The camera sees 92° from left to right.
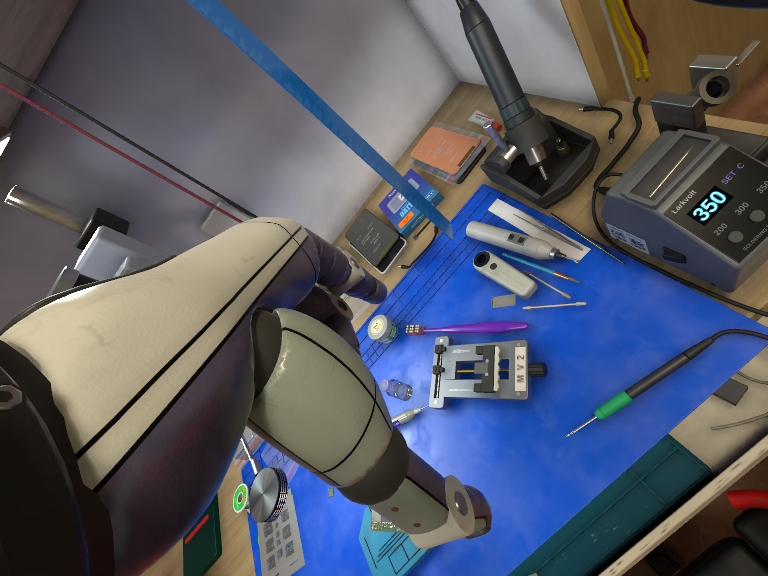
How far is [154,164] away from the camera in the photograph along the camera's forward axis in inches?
24.52

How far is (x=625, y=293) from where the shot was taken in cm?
39.4

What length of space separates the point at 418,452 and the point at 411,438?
0.069 feet

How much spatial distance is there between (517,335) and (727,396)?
0.207 metres

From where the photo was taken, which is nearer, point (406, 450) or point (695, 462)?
point (406, 450)

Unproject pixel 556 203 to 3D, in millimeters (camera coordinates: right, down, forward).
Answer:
(233, -114, 498)

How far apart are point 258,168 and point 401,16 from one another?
376 millimetres

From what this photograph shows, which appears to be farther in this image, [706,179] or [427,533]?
[706,179]

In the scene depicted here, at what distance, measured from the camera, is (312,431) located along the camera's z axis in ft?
0.270

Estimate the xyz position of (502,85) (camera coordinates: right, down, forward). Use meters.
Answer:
(0.142, -0.242, 0.441)

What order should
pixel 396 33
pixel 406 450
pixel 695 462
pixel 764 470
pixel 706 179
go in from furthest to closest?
pixel 764 470 → pixel 396 33 → pixel 695 462 → pixel 706 179 → pixel 406 450

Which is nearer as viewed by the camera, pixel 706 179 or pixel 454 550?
pixel 706 179

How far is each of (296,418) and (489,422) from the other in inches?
15.89

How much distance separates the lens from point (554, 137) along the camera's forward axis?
1.680 feet

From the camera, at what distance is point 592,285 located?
42.0cm

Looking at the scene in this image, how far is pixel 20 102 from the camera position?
1.670ft

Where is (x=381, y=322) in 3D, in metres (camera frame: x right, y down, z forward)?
(-0.004, 0.054, 0.579)

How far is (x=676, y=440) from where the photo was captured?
1.284ft

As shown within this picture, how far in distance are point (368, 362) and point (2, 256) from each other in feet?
2.045

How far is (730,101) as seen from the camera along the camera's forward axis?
1.107 m

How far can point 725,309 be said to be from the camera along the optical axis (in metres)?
0.333

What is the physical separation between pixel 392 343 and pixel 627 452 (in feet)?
1.095

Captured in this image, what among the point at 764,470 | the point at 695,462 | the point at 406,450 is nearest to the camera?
the point at 406,450
